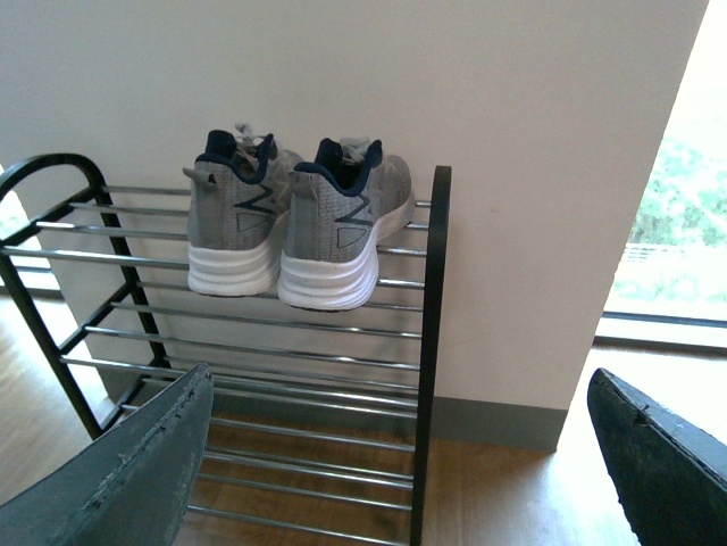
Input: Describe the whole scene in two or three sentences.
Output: A pair of grey sneakers with white soles and dark blue lining sits on the top level of a rack with black side frames and silver metal bars. The rack stands on a brown wooden floor against a plain light wall, with bright glass showing greenery on the right. Two dark gripper fingers reach in from the lower corners of the view.
Input: How far do you reckon the spot at (571, 195) is from the shoe rack at (429, 341) (inches)? Round it.
Output: 11
Input: The shoe rack at (429, 341) or the spot at (571, 195): which one is nearer the camera?
Output: shoe rack at (429, 341)
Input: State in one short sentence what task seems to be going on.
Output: The gripper seems to be placing shoes on a rack or picking them up from it.
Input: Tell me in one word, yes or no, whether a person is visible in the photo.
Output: No
